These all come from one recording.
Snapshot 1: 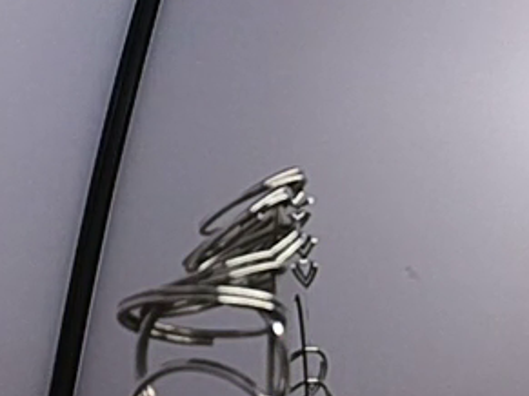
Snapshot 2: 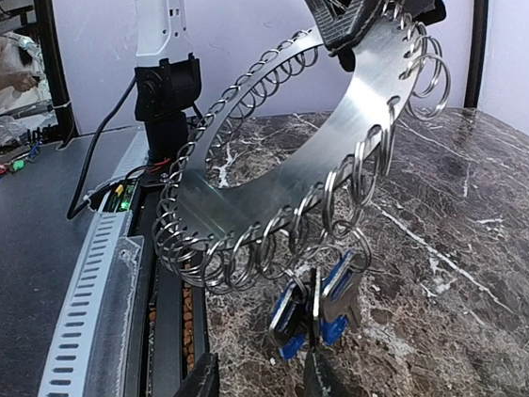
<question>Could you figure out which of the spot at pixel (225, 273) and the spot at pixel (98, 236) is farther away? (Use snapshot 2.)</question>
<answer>spot at pixel (98, 236)</answer>
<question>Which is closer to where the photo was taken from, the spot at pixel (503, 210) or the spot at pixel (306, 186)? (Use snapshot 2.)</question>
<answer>spot at pixel (306, 186)</answer>
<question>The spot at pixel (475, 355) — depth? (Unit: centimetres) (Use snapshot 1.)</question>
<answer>78.1</answer>
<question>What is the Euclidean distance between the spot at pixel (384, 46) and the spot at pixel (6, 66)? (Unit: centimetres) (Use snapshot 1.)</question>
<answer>52.7</answer>
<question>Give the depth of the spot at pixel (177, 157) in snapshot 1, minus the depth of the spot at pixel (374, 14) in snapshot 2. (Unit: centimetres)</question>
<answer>85.1</answer>
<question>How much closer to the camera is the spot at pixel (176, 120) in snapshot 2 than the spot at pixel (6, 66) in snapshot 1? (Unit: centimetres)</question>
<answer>32.7</answer>
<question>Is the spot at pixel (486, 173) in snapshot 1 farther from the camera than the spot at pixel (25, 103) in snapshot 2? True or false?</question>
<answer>false</answer>
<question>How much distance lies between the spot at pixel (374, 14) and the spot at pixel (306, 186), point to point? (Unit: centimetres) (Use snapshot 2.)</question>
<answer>8.9</answer>
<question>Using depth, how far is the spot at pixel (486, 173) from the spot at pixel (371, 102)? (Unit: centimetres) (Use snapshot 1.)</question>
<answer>19.1</answer>
